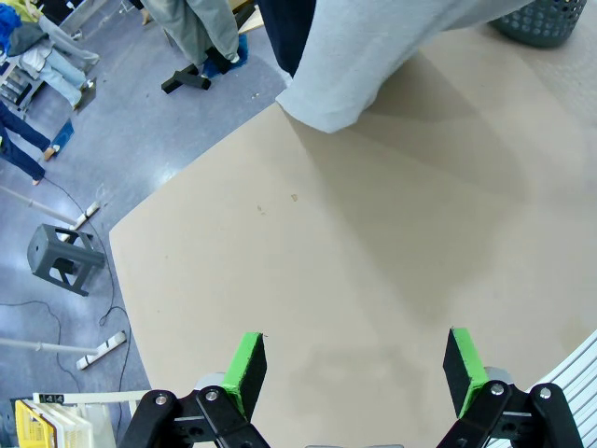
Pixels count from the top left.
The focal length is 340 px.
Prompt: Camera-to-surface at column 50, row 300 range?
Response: ~76.4 inches

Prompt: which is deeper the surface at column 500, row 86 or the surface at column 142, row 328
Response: the surface at column 142, row 328

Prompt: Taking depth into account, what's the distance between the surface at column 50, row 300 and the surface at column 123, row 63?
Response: ~79.7 inches

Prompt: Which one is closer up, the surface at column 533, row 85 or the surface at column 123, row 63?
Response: the surface at column 533, row 85

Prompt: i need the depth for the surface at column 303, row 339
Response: ~17.0 inches

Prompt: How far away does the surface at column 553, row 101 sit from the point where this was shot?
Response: ~15.3 inches

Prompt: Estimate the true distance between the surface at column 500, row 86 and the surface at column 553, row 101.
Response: ~3.6 inches

